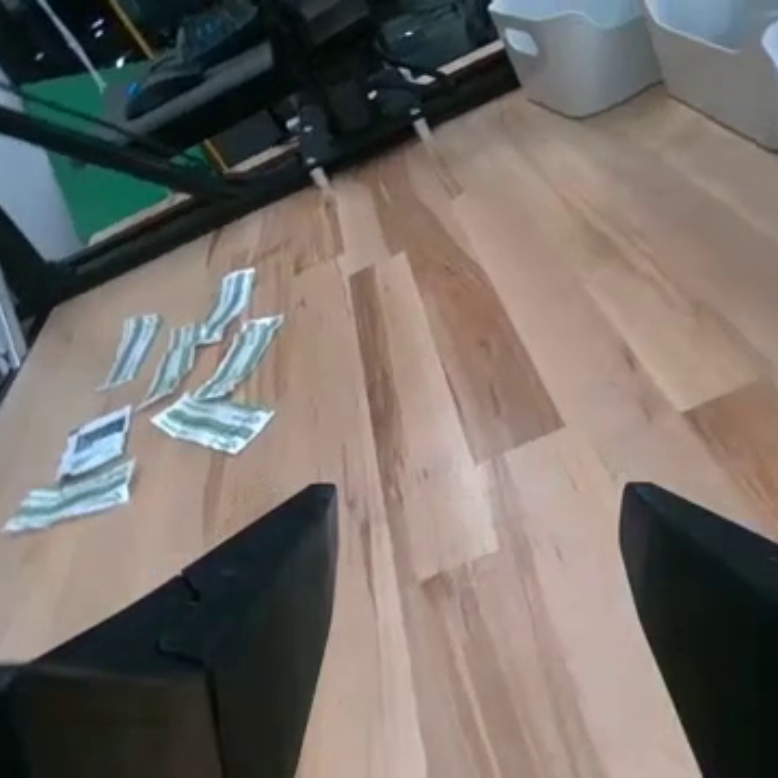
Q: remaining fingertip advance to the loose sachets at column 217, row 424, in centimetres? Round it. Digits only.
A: 29
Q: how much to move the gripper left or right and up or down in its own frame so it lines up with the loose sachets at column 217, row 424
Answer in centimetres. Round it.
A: 13 left, then 11 down
